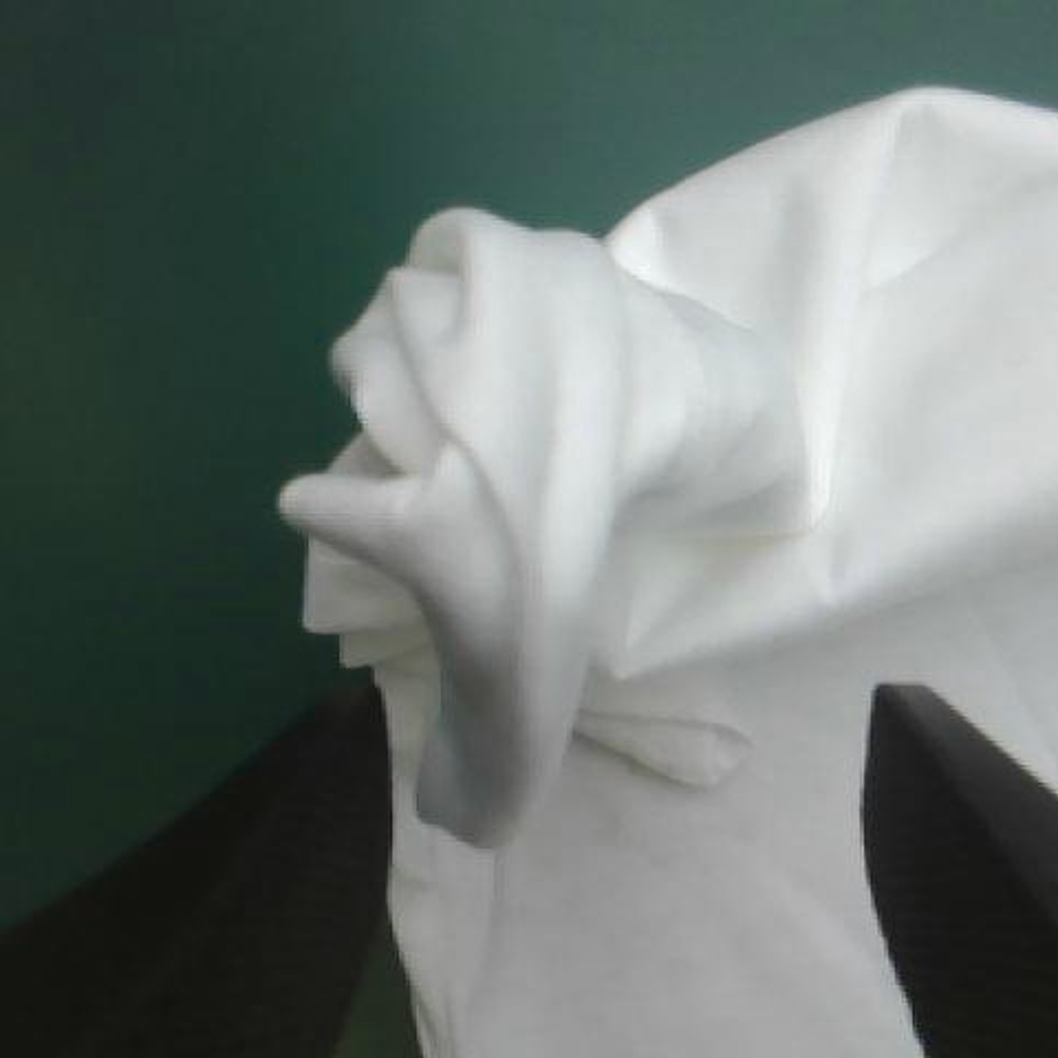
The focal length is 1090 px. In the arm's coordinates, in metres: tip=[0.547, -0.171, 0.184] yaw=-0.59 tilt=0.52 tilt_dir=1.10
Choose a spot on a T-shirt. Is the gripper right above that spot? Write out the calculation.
T-shirt: at (986, 331)
Spot straight below the gripper: (668, 706)
Gap right in the picture ~ 0.063 m
Gap up in the picture ~ 0.068 m
Picture right, in the arm's axes = (cos(yaw), sin(yaw)) = (cos(-0.59), sin(-0.59)) = (0.831, -0.556)
Picture up, in the arm's axes = (-sin(yaw), cos(yaw)) = (0.556, 0.831)
Move = gap right * picture right + gap up * picture up = 0.063 * (0.831, -0.556) + 0.068 * (0.556, 0.831) = (0.090, 0.021) m
Target = tip + move = (0.547, -0.171) + (0.090, 0.021) = (0.637, -0.150) m
Length of the move = sqrt(0.090**2 + 0.021**2) = 0.092 m
Lined up (within 0.02 m)? 0.092 >= 0.02, so no
